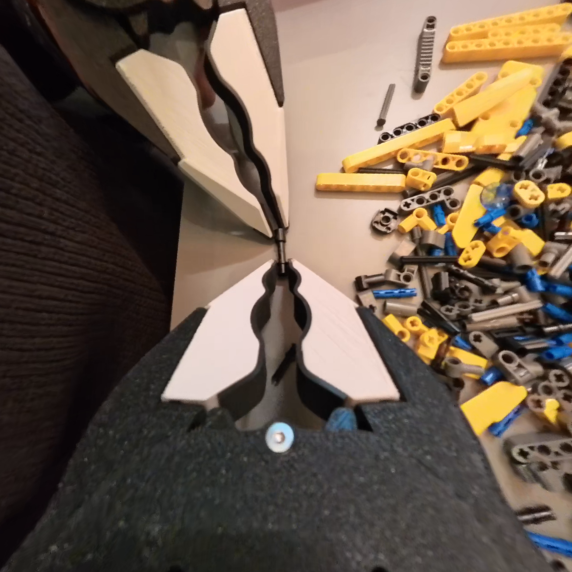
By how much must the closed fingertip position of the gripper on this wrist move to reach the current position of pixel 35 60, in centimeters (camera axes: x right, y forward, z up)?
(-19.9, 3.8, 16.5)

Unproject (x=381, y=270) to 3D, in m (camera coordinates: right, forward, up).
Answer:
(0.058, 0.147, 0.010)

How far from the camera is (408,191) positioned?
14.8cm

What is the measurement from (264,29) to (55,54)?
0.145 metres

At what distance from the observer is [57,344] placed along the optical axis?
0.122m

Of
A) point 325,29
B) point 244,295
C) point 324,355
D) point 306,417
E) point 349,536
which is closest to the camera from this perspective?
point 349,536

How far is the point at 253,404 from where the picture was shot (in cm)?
7.4

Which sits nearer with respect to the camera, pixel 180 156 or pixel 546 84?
pixel 180 156

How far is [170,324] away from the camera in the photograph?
0.570ft

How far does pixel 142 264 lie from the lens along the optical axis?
16.9cm

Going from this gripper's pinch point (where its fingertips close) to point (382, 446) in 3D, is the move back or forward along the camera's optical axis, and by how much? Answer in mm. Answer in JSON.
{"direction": "back", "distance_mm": 102}

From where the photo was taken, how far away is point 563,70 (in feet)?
0.480

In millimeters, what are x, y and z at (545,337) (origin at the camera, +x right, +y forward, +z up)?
(132, 122, -26)

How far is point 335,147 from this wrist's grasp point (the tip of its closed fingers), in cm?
9.2

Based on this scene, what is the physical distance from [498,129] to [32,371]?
28.4 centimetres

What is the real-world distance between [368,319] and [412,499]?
0.054 metres

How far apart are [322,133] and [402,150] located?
0.058 m

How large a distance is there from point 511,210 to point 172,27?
19.5cm

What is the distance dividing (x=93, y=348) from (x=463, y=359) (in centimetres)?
20.4

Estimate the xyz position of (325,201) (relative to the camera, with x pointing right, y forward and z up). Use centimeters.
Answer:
(2.7, 16.2, 5.7)

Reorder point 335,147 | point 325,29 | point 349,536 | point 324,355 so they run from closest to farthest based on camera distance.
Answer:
point 349,536 → point 324,355 → point 335,147 → point 325,29

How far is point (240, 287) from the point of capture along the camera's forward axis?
0.355 feet

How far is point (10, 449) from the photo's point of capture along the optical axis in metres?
0.109

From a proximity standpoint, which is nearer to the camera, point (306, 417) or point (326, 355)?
point (326, 355)

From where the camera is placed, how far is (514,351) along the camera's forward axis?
11.9 centimetres

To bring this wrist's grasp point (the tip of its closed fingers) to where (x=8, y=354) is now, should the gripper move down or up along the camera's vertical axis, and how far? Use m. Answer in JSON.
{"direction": "down", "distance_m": 0.044}
